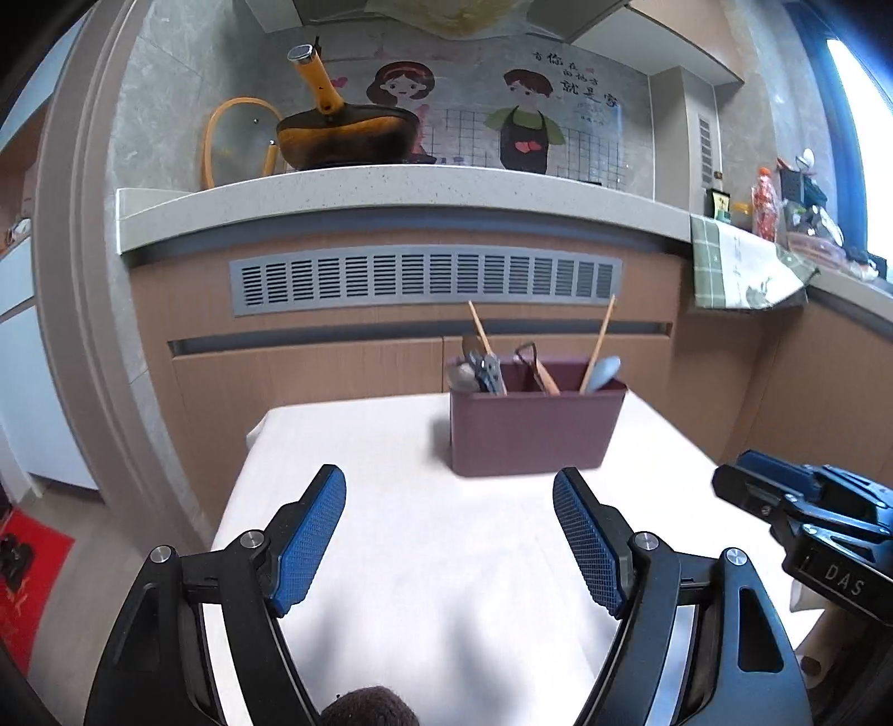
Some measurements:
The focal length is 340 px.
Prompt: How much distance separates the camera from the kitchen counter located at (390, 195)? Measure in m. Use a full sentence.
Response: From the viewpoint of this photo, the kitchen counter located at (390, 195) is 0.374 m away.

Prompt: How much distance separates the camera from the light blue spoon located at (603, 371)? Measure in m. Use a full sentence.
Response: From the viewpoint of this photo, the light blue spoon located at (603, 371) is 0.357 m away.

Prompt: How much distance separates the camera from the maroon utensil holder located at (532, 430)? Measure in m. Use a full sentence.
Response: From the viewpoint of this photo, the maroon utensil holder located at (532, 430) is 0.330 m away.

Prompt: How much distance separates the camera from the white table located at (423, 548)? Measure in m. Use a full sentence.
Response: From the viewpoint of this photo, the white table located at (423, 548) is 0.271 m away.

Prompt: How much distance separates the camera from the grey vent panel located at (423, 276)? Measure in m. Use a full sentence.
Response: From the viewpoint of this photo, the grey vent panel located at (423, 276) is 0.447 m away.

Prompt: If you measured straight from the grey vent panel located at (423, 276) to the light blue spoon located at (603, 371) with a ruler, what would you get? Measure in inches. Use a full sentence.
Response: The Euclidean distance from the grey vent panel located at (423, 276) to the light blue spoon located at (603, 371) measures 10.2 in.

